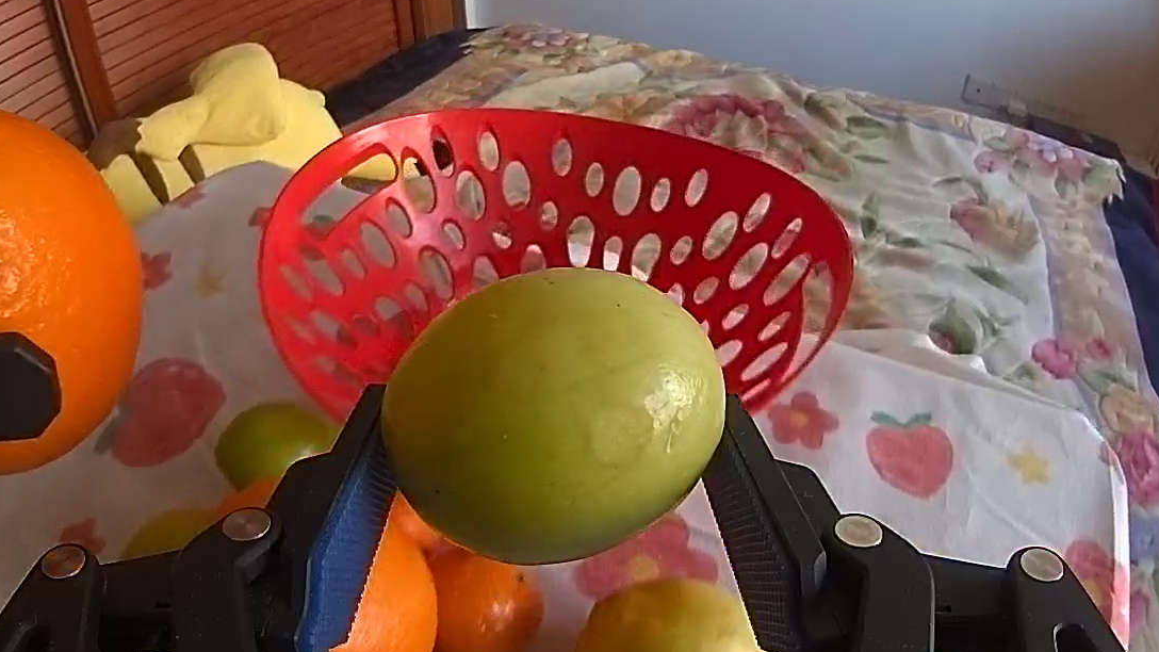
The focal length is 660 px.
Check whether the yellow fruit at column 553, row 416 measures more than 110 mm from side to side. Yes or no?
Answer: no
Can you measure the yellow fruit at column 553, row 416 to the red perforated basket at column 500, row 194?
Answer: about 0.288 m
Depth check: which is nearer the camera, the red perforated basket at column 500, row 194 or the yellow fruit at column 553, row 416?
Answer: the yellow fruit
